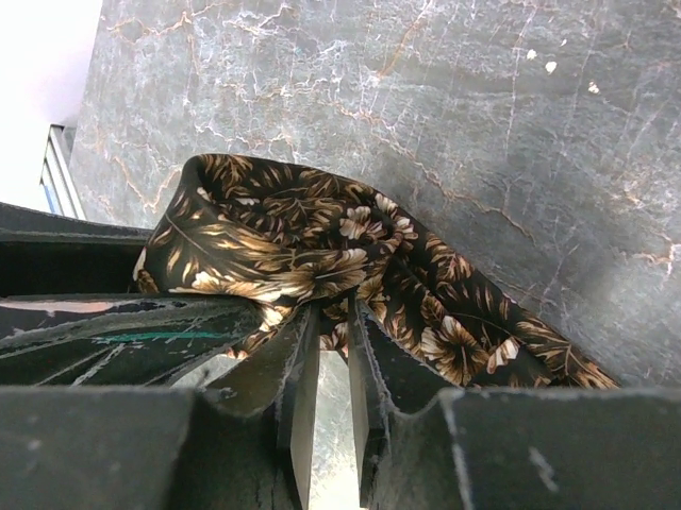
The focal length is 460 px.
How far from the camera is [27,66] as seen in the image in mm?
451

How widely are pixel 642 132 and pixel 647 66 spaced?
0.61 inches

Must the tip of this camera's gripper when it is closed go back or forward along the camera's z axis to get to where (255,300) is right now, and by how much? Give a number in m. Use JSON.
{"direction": "back", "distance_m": 0.026}

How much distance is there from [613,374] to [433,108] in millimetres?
94

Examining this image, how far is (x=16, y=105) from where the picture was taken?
476 millimetres

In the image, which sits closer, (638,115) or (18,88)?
(638,115)

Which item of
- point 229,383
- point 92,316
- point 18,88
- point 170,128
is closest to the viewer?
point 229,383

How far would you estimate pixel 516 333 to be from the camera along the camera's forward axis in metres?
0.124

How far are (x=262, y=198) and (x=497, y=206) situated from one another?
0.225ft

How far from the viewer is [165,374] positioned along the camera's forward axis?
126mm

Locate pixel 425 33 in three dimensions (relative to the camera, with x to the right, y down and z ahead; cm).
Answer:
(2.8, -7.4, 15.4)

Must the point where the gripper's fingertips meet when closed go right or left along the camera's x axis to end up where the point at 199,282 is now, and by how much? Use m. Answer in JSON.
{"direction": "left", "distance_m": 0.032}

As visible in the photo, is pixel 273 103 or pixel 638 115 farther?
pixel 273 103

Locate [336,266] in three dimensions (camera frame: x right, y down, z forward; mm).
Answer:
(-1, 3, 122)

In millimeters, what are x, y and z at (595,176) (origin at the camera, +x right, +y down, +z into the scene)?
(65, -20, 117)

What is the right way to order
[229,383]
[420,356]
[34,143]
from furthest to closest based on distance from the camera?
[34,143], [420,356], [229,383]

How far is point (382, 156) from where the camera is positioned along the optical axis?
0.168 metres

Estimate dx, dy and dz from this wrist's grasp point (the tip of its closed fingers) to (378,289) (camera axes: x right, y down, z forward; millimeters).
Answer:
(15, -6, -4)

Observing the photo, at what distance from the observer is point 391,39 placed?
0.539ft

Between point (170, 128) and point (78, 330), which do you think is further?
point (170, 128)

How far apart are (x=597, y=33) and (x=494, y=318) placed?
3.07 inches

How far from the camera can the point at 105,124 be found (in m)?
0.386

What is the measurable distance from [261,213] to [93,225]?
46mm

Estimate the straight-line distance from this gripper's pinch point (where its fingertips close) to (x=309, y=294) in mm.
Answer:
27

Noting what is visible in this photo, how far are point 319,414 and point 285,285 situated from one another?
9.5cm

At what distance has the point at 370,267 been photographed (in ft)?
0.428

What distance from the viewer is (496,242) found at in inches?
5.36
